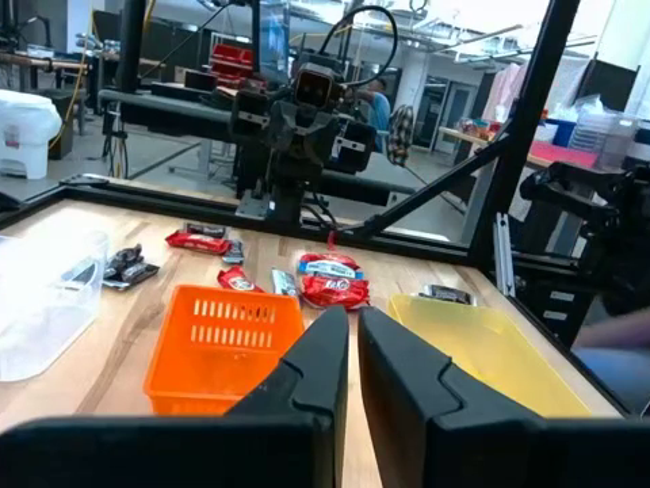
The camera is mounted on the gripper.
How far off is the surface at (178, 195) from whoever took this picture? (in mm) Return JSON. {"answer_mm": 798}
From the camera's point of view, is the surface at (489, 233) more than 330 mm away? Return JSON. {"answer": true}
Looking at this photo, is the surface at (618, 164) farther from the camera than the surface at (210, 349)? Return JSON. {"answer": true}
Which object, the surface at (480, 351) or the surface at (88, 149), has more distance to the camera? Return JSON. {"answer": "surface at (88, 149)"}
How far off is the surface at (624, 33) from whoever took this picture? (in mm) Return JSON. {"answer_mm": 3339}
